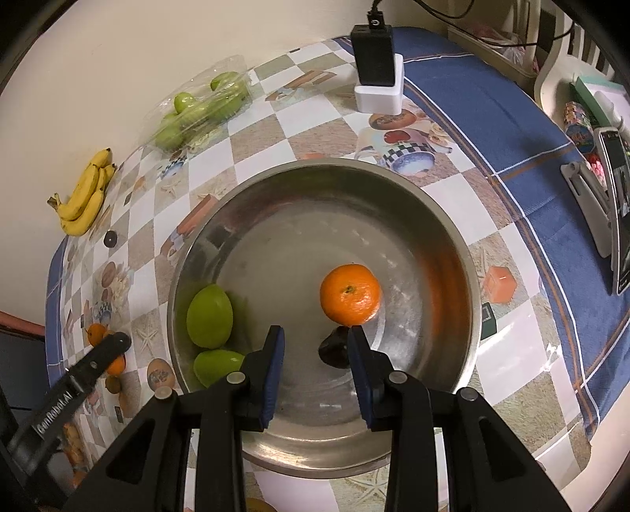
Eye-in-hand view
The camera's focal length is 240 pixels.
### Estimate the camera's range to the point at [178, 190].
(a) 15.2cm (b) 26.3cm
(b)

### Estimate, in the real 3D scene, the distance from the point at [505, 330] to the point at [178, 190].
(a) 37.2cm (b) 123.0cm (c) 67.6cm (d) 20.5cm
(a)

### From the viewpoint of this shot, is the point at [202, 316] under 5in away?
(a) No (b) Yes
(a)

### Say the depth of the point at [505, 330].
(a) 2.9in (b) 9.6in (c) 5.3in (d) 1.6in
(c)

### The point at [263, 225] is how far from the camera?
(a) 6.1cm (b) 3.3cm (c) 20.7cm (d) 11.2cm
(c)

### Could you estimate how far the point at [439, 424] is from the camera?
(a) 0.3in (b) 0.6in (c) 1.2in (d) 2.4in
(d)

